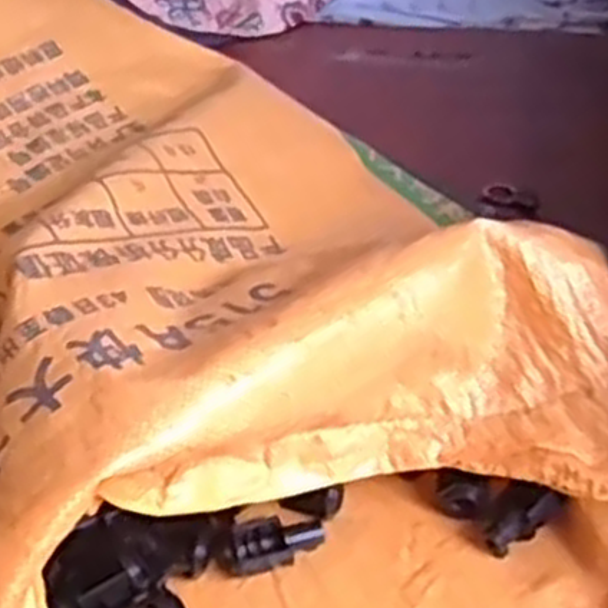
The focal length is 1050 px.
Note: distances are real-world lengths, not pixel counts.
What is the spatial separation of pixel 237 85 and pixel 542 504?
371 mm

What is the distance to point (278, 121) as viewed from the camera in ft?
2.459

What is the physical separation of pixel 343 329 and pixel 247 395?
6.2 centimetres

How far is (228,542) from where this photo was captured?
0.579 meters

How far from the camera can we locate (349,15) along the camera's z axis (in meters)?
1.090

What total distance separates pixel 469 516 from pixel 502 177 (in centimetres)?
34.6

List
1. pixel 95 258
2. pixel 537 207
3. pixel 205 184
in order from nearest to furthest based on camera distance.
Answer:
pixel 95 258
pixel 205 184
pixel 537 207

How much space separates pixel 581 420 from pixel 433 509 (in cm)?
9.8

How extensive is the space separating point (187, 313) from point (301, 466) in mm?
102

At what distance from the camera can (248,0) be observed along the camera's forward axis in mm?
1065

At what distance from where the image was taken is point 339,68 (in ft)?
3.358

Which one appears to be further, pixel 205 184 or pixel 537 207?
pixel 537 207

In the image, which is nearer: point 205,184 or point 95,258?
point 95,258

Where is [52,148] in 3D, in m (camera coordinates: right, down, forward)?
(-0.178, -0.110, 0.726)

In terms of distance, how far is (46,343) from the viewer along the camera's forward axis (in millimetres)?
490

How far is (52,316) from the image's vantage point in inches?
20.05

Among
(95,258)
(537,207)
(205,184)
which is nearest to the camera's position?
(95,258)

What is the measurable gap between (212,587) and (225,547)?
2.2 cm

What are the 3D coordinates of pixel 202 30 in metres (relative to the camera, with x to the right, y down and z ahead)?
(-0.104, -0.283, 1.066)

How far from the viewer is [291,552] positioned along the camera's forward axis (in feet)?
1.928

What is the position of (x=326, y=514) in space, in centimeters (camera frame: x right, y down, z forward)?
(1.0, 11.5, 60.2)

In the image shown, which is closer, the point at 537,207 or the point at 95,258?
the point at 95,258

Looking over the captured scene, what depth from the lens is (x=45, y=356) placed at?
48.3 cm
